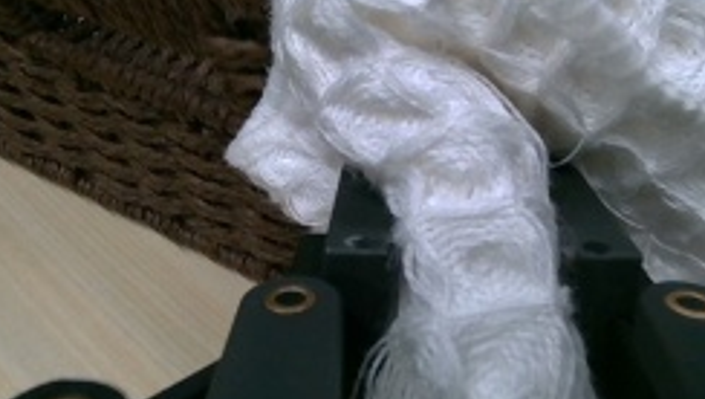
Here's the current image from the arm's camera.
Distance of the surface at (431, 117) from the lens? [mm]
Approximately 83 millimetres.
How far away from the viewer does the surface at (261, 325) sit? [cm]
Its depth is about 6.6 centimetres.
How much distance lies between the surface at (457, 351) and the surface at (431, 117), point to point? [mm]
31 millimetres or so.
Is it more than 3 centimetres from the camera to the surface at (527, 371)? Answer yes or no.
Yes
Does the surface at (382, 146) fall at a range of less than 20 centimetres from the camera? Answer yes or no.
Yes
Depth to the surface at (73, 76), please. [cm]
About 19.2 centimetres.
